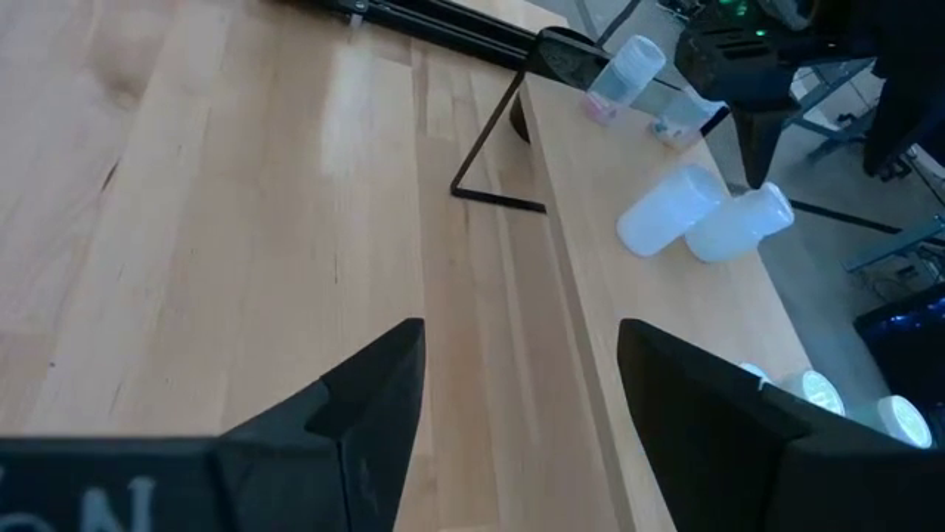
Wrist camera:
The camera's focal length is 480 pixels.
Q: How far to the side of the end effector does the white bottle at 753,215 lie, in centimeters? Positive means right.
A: 17.2
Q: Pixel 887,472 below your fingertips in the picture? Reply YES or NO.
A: YES.
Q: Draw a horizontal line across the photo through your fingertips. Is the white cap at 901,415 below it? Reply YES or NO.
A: YES.
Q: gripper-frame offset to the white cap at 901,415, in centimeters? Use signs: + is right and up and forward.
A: (21.1, -10.5, 10.6)
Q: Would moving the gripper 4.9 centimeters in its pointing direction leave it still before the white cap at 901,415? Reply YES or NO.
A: YES.
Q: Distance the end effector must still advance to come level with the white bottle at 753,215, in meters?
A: 0.205
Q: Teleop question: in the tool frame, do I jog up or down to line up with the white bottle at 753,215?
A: down
